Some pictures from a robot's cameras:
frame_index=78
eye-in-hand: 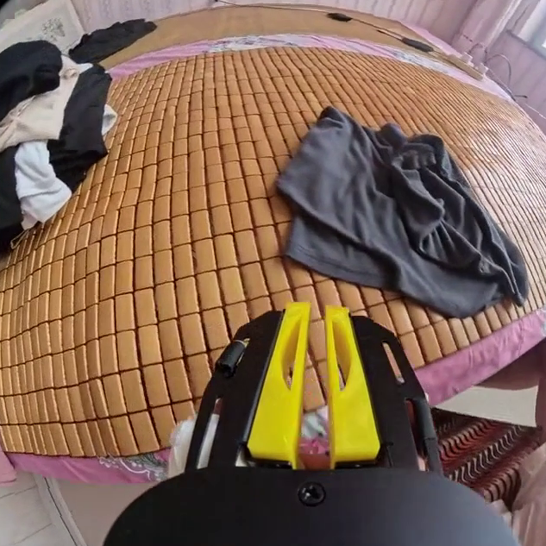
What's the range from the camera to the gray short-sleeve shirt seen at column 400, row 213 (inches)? 12.1 inches or so.
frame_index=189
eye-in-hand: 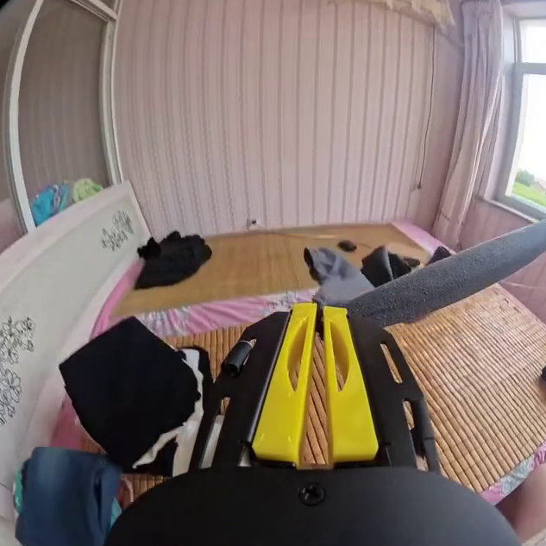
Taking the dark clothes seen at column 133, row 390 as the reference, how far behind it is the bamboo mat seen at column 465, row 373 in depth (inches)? That's about 8.1 inches.
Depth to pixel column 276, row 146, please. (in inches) That's 70.2 inches.
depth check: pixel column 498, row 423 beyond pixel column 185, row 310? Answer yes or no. no
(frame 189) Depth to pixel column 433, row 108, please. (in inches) Maybe 64.4 inches.
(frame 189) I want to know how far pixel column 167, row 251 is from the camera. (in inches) I'd say 61.4 inches.
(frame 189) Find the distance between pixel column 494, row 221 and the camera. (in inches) That's 59.8 inches.
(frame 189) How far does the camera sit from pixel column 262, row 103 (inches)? It's 64.0 inches away.
